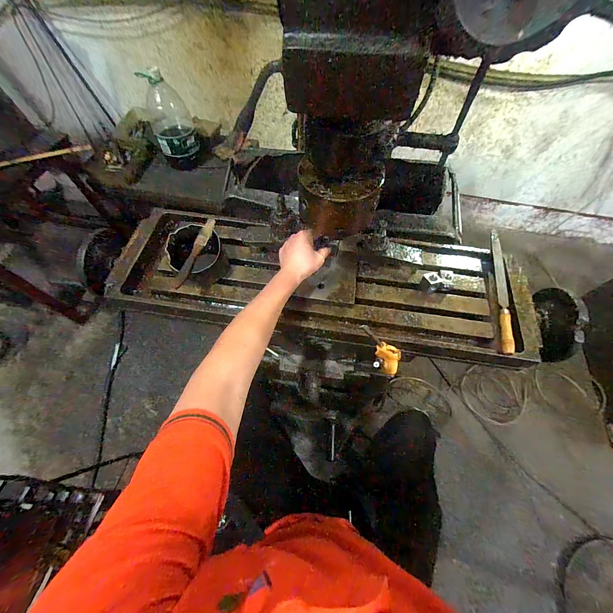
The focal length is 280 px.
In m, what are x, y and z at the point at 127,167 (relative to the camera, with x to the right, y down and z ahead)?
(-0.870, -0.674, 1.338)

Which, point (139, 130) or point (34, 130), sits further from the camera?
point (139, 130)

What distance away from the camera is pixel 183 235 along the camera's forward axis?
1.750 ft

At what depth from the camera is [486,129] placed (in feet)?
4.34

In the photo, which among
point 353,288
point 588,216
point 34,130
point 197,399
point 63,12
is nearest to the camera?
point 197,399

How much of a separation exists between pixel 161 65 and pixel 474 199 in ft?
6.00

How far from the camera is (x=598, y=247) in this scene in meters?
1.75

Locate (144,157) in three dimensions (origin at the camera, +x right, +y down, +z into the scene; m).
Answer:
(-0.830, -0.766, 1.416)

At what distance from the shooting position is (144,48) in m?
1.31

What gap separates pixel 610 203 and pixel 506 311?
70.38 inches

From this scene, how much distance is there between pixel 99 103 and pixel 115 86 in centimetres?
13.3

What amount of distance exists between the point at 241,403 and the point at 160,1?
1.72 metres

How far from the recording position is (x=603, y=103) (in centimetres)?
113.3

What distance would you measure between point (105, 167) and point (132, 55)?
61.3cm

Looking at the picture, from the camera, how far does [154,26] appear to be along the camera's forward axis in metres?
1.24

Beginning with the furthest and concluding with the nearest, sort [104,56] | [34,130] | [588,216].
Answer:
[588,216] → [104,56] → [34,130]

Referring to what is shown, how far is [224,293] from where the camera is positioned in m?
0.53

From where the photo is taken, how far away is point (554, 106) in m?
1.19

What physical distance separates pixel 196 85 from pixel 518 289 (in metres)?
1.72

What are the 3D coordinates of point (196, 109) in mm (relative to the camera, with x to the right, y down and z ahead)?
(-599, -1073, 1502)

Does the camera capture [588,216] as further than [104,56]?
Yes

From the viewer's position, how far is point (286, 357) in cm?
64.2

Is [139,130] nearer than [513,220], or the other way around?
[139,130]
